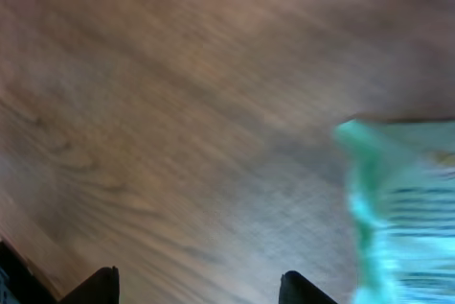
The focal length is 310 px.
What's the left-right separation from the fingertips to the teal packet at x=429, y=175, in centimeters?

8.9 right

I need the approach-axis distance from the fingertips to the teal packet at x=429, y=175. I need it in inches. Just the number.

1.5

